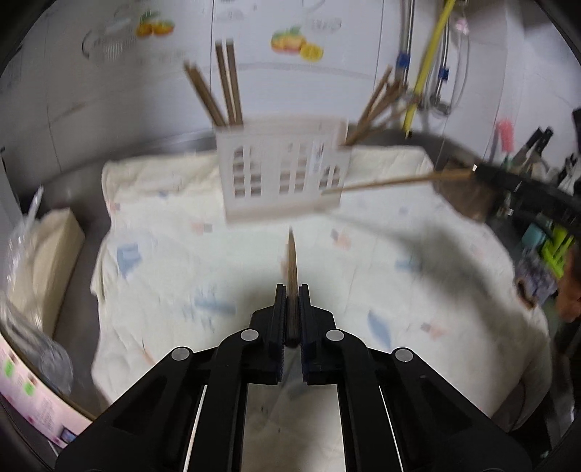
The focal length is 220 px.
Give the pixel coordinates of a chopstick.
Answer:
(292,261)

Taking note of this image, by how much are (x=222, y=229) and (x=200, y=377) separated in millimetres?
264

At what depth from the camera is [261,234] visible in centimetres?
31.3

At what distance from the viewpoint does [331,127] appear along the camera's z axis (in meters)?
0.324

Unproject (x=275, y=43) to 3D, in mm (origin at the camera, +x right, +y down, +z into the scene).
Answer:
(-30, -320, 272)

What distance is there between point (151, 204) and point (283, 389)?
1.088 feet

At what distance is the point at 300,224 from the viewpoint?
1.092ft

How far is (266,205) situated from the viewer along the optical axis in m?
0.317

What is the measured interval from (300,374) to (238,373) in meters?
0.145

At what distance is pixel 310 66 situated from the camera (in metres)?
0.320

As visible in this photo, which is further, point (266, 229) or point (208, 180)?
point (208, 180)

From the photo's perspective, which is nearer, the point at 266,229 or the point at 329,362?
the point at 329,362

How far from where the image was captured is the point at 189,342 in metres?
0.186

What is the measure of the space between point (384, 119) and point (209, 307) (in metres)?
0.518

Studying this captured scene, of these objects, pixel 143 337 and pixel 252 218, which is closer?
pixel 143 337

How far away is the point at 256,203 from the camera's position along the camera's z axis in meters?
0.310

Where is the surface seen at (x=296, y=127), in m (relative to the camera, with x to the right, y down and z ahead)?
(0.004, -0.129, 0.250)

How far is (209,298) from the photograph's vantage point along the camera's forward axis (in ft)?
0.747
